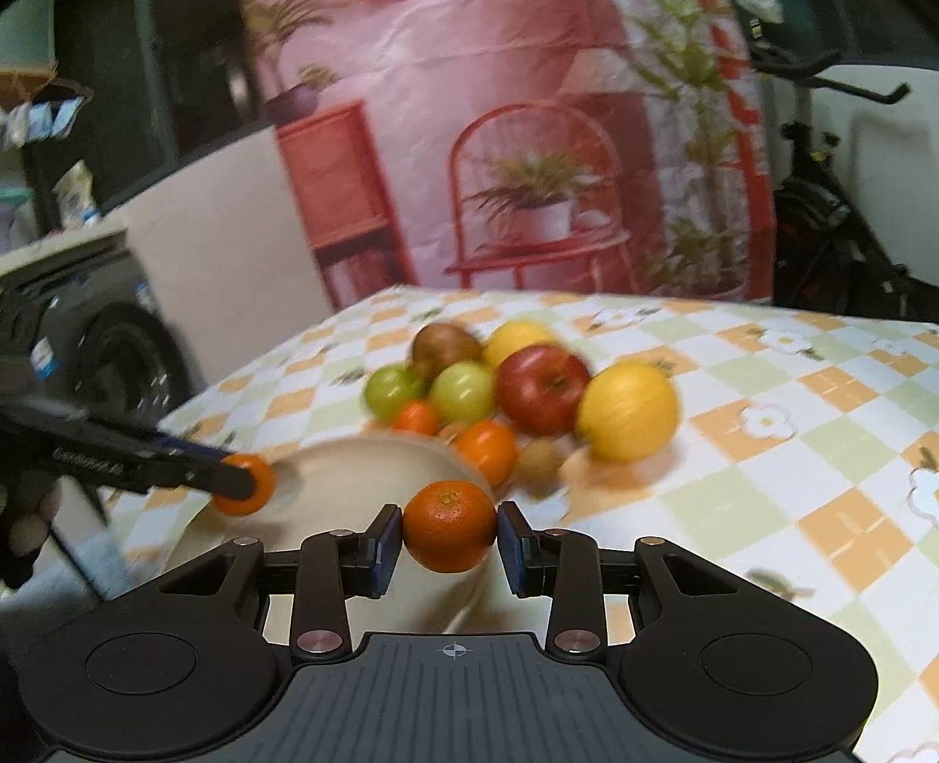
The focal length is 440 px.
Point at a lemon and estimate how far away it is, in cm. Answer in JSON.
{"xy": [631, 409], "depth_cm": 21.5}
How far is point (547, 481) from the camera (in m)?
0.237
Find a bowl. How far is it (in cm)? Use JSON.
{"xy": [337, 483], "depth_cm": 28.0}
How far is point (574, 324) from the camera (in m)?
0.440
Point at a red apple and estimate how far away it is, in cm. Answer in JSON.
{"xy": [543, 380], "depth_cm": 25.8}
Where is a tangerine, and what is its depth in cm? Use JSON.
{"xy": [448, 528], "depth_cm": 13.3}
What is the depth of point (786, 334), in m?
0.318
